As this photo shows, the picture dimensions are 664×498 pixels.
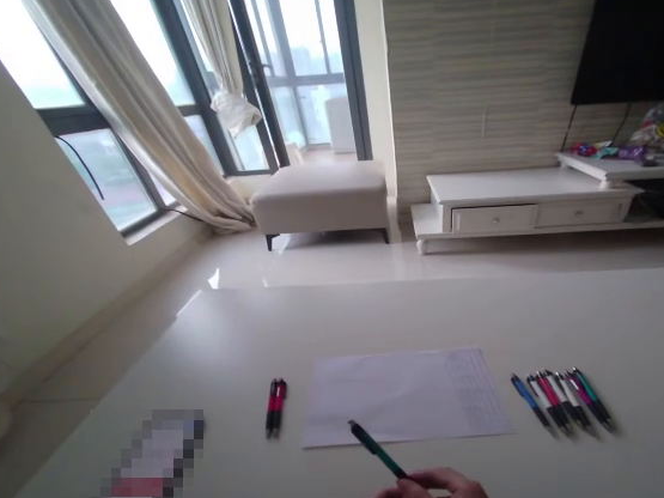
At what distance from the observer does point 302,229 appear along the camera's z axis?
2127mm

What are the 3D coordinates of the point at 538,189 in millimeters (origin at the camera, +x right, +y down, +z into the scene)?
(978, -376, 1731)

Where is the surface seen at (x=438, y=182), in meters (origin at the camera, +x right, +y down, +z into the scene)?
(0.564, -0.460, 2.001)

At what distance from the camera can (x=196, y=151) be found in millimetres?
2089

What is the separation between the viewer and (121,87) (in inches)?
70.04

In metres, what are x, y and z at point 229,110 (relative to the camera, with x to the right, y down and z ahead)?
(-0.614, -1.123, 2.614)

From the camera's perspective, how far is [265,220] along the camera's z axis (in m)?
2.083

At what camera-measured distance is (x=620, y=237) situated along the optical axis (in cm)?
165.5

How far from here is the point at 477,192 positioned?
1773 mm

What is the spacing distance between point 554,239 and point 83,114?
90.46 inches

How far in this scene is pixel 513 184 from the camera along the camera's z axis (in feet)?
6.038

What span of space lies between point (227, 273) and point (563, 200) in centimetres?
204.7

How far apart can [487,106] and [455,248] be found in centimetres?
93.8

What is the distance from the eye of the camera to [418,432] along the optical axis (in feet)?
1.640

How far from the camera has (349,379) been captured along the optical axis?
63.6 cm
